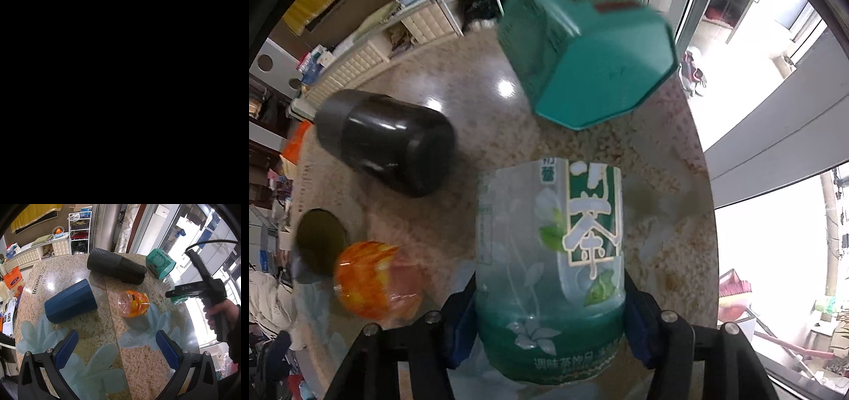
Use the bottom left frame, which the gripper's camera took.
* **the small bottle at column 134, row 303 physical width (centimeters):** 7.8
* **point-to-point distance the carton at column 160, row 263–the small bottle at column 134, row 303 (centimeters):** 21.0
